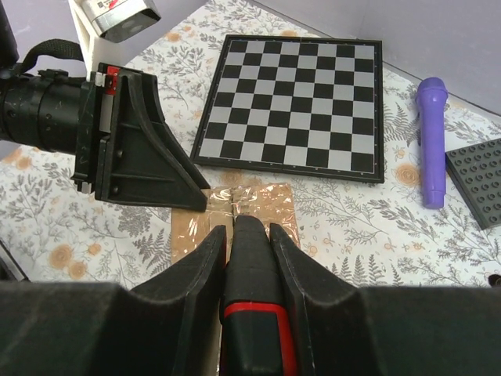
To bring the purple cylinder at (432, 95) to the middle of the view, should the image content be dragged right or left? left
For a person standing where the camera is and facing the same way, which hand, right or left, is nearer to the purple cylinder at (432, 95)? right
